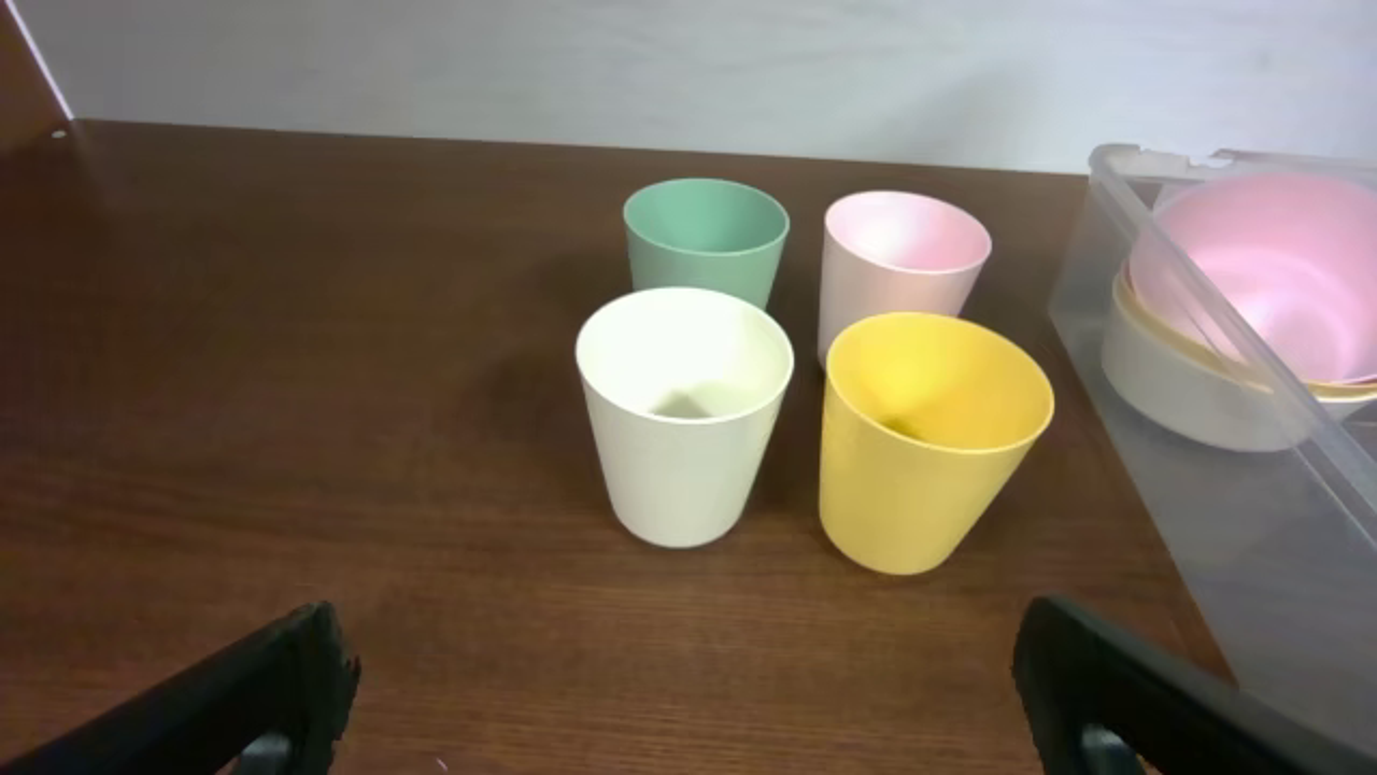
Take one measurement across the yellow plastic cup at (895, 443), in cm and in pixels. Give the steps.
Real span ≈ 10.2 cm
Opposite edges: (828, 536), (981, 328)
Span in the image = √((981 − 828)² + (536 − 328)²) = 258 px
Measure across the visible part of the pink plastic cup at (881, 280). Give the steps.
Real span ≈ 6.8 cm
Opposite edges: (823, 277), (972, 285)
Span in the image = √((972 − 823)² + (285 − 277)²) = 149 px
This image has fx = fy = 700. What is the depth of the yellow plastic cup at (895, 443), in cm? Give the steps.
Depth = focal length × real span / span in the image = 700 × 10.2 / 258 = 27.7 cm
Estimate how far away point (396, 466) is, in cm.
31.7
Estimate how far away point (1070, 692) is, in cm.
8.3
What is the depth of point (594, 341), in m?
0.26
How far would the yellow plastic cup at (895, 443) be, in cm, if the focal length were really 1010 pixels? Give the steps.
Depth = focal length × real span / span in the image = 1010 × 10.2 / 258 = 39.9 cm
